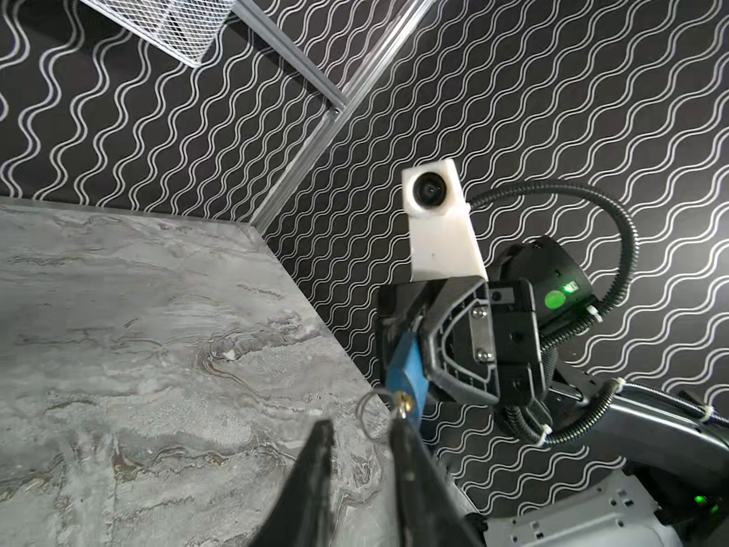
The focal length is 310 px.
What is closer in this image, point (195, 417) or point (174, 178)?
point (195, 417)

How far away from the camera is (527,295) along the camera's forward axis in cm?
18.5

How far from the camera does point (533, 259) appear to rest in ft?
0.79

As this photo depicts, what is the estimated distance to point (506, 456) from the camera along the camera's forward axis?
0.67m

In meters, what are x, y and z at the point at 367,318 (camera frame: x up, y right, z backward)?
(-0.104, 0.006, -0.785)

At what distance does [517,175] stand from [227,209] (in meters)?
0.68

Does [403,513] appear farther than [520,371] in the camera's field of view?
No

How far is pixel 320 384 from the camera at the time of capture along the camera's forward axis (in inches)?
24.30

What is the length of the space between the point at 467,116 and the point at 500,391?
2.032 feet

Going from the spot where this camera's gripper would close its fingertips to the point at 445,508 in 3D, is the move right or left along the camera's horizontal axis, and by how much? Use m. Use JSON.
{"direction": "right", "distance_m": 0.017}

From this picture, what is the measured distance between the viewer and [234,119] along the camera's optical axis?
1.994 feet

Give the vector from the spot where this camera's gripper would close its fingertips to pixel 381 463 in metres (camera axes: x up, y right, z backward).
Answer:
(-0.287, 0.033, -0.500)

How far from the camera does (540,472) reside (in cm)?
64.7

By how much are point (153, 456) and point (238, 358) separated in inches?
7.08

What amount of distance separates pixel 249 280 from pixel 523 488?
28.05 inches

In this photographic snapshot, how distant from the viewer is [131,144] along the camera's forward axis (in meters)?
0.51

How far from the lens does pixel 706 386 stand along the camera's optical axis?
0.52 metres

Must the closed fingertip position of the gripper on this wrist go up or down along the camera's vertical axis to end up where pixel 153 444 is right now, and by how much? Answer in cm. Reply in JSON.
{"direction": "down", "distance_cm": 13.5}

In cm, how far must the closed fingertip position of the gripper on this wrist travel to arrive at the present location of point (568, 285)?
20.8

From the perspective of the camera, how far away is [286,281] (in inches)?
30.73

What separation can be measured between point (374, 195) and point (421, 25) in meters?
0.37

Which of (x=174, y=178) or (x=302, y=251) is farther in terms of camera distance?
(x=302, y=251)

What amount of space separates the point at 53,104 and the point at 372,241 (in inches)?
23.08

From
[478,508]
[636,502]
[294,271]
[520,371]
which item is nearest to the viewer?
[520,371]

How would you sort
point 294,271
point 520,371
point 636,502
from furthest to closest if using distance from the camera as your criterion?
point 294,271
point 636,502
point 520,371

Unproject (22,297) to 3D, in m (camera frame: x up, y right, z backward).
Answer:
(-0.026, -0.397, -0.357)

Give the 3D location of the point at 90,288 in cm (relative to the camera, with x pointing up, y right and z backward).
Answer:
(-1.9, -37.4, -42.0)
